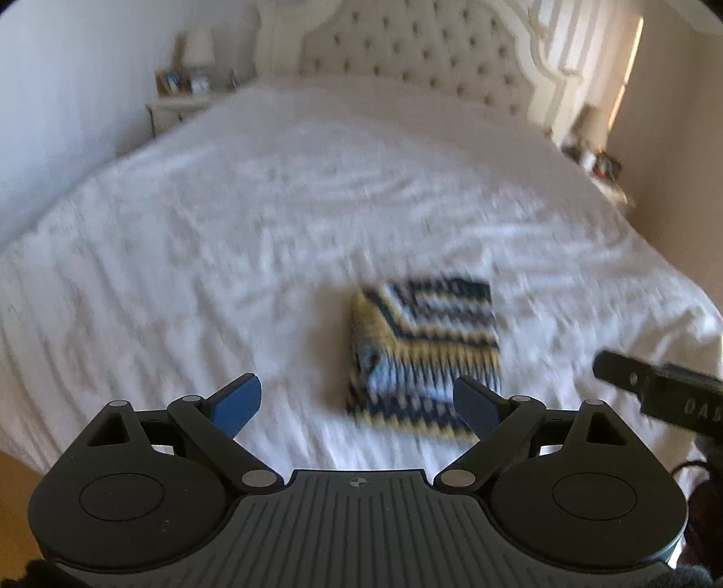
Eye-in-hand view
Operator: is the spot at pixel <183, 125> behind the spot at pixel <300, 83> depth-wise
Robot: no
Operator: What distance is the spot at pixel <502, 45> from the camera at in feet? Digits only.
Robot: 4.2
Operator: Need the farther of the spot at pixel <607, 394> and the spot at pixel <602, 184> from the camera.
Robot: spot at pixel <602, 184>
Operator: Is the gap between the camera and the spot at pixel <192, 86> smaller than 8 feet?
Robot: yes
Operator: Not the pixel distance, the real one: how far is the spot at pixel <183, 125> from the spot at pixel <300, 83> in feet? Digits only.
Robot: 2.6
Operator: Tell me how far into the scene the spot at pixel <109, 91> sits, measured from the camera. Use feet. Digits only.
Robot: 3.5
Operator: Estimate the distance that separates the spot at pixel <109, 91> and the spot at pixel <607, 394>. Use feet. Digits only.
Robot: 7.0
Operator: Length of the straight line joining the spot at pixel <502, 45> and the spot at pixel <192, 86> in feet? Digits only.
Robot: 5.7
